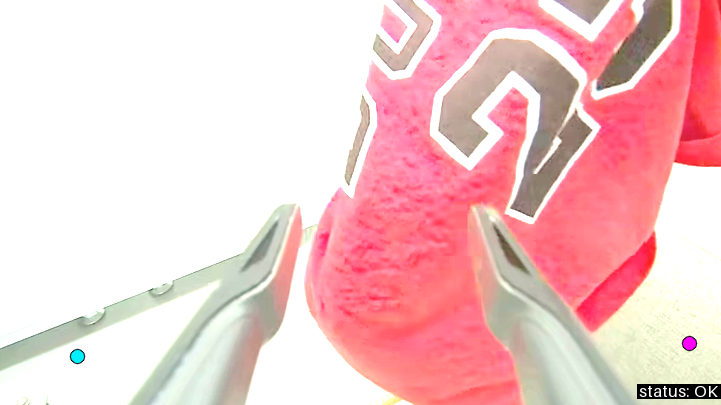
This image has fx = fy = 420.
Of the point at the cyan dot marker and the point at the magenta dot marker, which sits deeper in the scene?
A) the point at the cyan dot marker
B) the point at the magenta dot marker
A)

